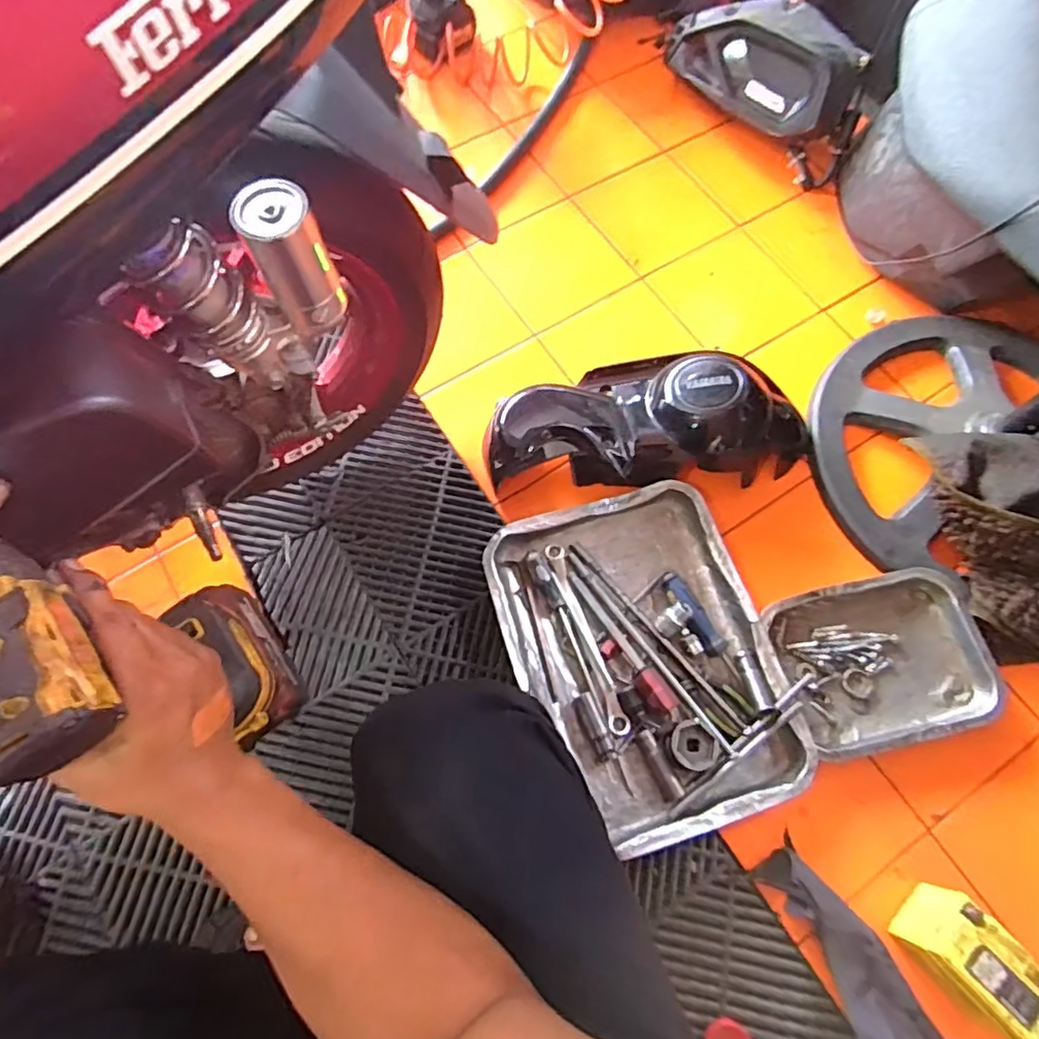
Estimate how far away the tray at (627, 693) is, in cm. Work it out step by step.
Edges: (577, 506), (719, 828)
Physical size ≈ 42.2 cm
Size in the image = √((719 - 577)² + (828 - 506)²) = 352 px
Focal length ≈ 620 px
Depth = focal length × physical size / size in the image = 620 × 42.2 / 352 = 74.3 cm
